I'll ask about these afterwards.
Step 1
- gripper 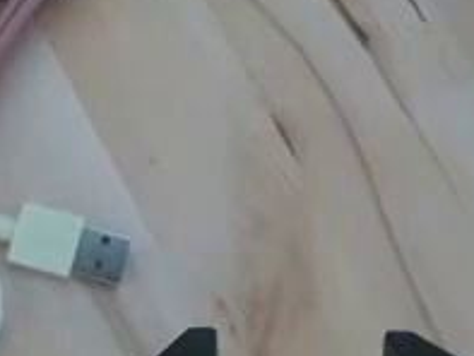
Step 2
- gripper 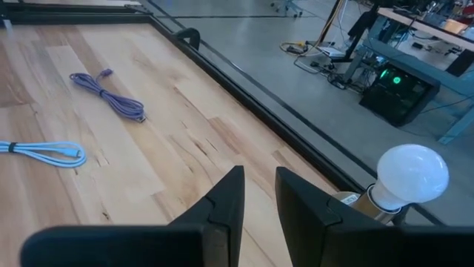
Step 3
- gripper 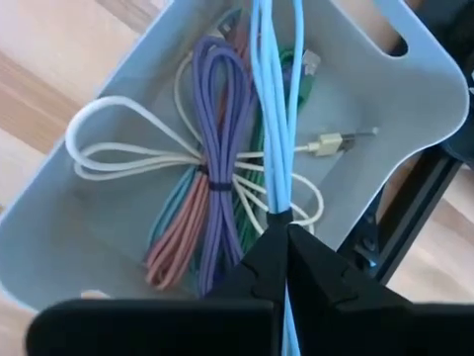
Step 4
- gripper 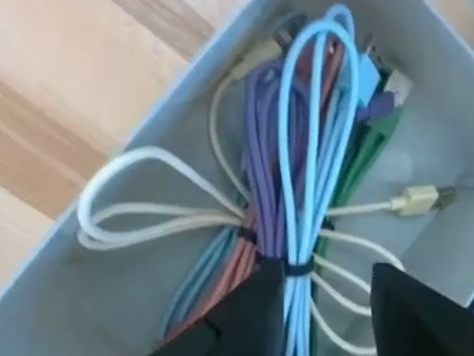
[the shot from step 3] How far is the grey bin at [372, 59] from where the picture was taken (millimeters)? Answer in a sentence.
The grey bin at [372, 59] sits 183 mm from the camera.
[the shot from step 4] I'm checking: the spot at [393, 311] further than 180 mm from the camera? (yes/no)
No
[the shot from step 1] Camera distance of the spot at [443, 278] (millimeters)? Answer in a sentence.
The spot at [443, 278] has a depth from the camera of 213 mm.
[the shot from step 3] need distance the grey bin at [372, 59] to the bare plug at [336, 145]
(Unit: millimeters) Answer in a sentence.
distance from the grey bin at [372, 59] to the bare plug at [336, 145] is roughly 62 mm
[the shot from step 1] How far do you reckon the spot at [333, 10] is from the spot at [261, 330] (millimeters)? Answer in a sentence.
A string stretched from the spot at [333, 10] to the spot at [261, 330] would measure 94 mm.
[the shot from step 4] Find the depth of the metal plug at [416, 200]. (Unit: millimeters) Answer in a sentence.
The metal plug at [416, 200] is at a depth of 224 mm.
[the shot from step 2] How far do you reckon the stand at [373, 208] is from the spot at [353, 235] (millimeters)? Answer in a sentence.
Measured in 3D, the distance from the stand at [373, 208] to the spot at [353, 235] is 270 mm.
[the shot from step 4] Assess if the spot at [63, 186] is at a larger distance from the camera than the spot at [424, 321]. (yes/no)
Yes
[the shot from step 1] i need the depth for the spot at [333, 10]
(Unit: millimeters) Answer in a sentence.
The depth of the spot at [333, 10] is 230 mm.
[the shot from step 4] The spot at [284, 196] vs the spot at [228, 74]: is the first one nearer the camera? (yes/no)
Yes
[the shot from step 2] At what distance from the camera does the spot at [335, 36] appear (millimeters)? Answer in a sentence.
The depth of the spot at [335, 36] is 3486 mm.
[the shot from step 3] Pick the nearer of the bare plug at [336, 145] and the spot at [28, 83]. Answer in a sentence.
Between the bare plug at [336, 145] and the spot at [28, 83], the one that comes first in depth is the spot at [28, 83].
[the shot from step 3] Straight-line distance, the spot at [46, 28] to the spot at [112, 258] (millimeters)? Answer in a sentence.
A string stretched from the spot at [46, 28] to the spot at [112, 258] would measure 137 mm.
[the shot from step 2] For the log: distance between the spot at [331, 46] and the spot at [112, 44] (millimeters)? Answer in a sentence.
Between the spot at [331, 46] and the spot at [112, 44], the distance is 3304 mm.
